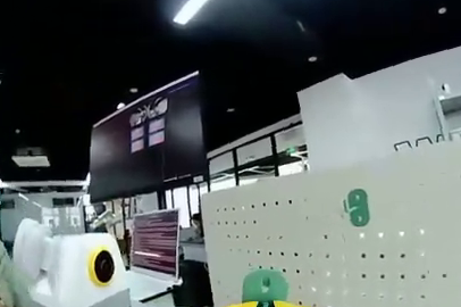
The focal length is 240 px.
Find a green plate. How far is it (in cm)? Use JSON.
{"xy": [357, 208], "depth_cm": 27.4}
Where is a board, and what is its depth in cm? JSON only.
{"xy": [452, 274], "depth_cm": 18.8}
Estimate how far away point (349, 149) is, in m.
2.66
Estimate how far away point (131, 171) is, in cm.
73.8
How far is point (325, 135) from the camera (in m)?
2.85
